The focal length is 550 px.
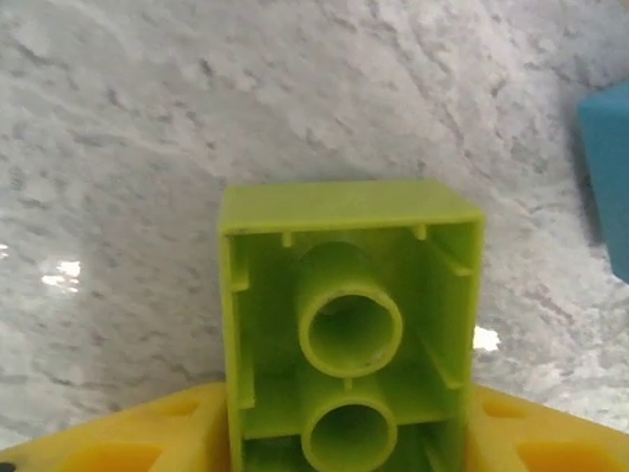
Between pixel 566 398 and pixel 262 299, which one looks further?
pixel 566 398

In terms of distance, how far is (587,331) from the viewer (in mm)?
101

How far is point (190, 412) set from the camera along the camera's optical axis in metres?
0.08

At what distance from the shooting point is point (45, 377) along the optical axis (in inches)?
3.54

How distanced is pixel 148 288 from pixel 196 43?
1.50 inches

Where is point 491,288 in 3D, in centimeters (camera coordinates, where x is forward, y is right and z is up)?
(9.5, 3.1, -0.9)

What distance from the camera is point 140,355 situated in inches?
3.58

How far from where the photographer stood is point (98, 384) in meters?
0.09

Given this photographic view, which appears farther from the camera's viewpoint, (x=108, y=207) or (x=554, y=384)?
(x=554, y=384)

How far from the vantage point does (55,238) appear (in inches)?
3.27

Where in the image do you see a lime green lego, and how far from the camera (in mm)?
[350,291], 69 mm

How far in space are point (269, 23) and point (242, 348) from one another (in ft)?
0.15

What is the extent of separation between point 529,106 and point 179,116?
0.05 meters

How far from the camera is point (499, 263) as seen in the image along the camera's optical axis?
3.69 inches

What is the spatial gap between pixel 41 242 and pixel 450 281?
0.197 feet

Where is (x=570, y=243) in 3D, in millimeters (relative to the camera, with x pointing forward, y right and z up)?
(94, 45, -1)

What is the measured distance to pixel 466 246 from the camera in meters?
0.07
